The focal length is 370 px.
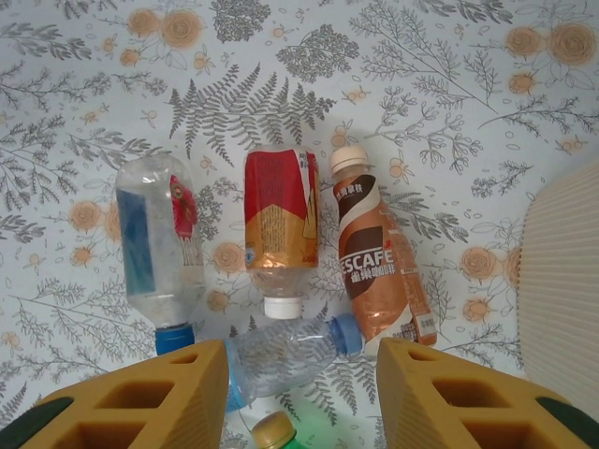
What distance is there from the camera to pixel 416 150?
0.325 m

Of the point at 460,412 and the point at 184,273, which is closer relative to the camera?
the point at 460,412

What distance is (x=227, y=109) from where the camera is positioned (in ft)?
1.139

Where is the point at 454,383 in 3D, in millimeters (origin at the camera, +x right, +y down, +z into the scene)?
(30, 31, 71)

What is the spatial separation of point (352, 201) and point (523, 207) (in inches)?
5.95

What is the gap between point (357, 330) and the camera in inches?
11.20

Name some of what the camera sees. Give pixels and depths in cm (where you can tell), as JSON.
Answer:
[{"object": "clear blue-capped bottle", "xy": [290, 350]}, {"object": "brown coffee bottle", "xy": [375, 262], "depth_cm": 26.2}, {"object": "red-labelled bottle", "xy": [279, 224], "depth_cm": 27.1}, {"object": "blue label", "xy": [138, 242], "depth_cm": 29.3}]

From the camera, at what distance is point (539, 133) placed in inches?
12.44

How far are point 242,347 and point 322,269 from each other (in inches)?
3.87

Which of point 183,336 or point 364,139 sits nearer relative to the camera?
point 183,336

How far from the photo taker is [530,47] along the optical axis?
0.324 metres

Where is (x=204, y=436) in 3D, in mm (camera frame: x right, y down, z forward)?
(-20, 43, 75)

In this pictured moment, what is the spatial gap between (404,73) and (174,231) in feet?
0.804

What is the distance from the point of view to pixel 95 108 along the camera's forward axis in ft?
1.186

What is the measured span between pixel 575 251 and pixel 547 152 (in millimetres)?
125

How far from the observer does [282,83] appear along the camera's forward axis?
1.130 ft

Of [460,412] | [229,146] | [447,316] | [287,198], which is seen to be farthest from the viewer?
[229,146]

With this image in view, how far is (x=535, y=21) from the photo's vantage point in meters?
0.326
